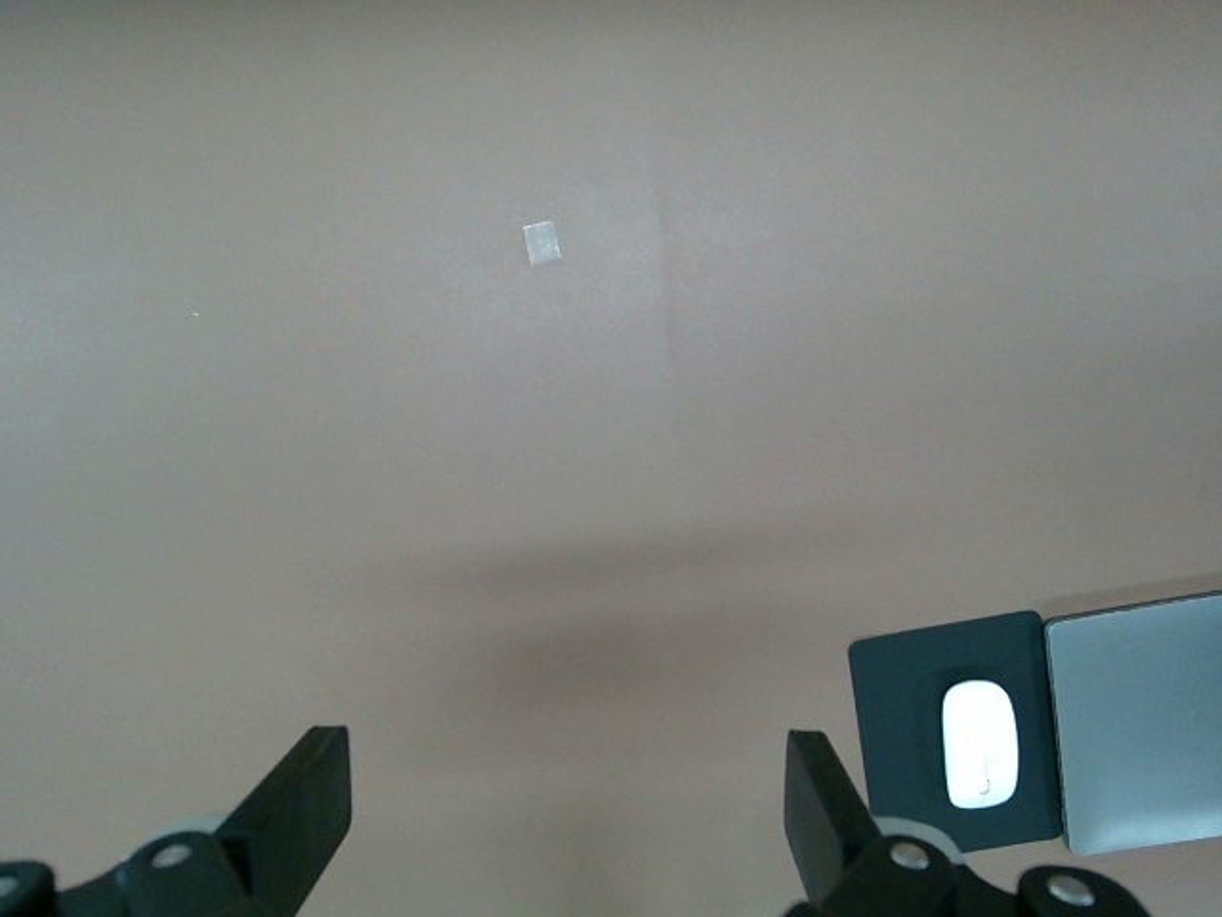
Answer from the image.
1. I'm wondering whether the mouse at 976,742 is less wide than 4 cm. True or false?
False.
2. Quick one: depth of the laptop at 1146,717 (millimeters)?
613 mm.
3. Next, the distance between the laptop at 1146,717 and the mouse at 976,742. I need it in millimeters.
145 mm.
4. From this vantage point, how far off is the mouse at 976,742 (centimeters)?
61.2 cm.
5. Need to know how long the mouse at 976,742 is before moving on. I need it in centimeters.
11.2 cm.
